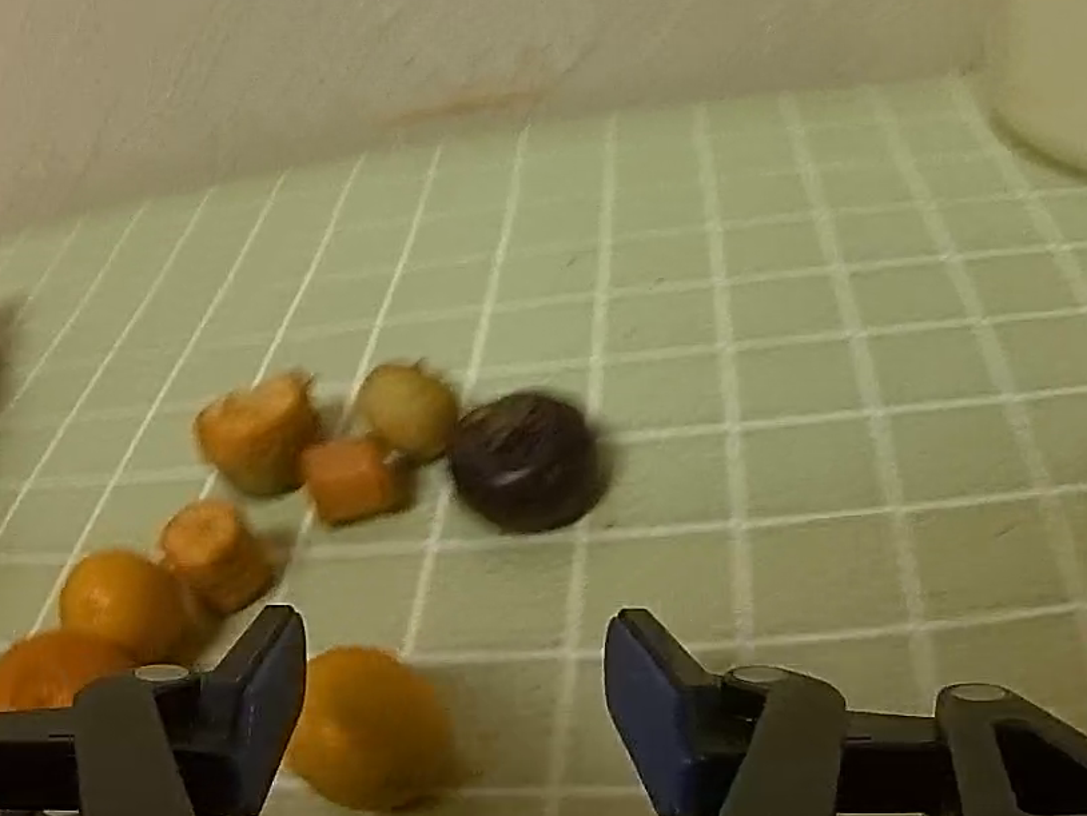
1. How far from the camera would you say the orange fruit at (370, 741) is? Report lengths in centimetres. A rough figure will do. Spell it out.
eighteen centimetres
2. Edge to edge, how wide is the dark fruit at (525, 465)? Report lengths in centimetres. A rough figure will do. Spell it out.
four centimetres
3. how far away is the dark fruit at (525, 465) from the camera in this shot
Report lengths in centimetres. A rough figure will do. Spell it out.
twenty-four centimetres
